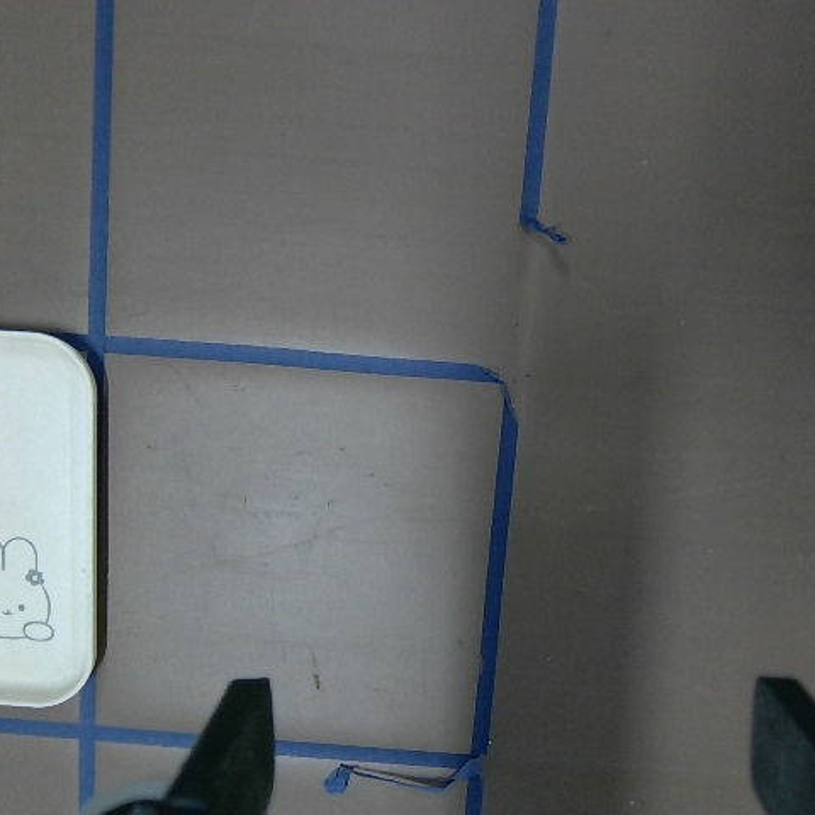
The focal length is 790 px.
whats the distance to the small rabbit drawing from the gripper fingers
Use cm. -> 42.4cm.
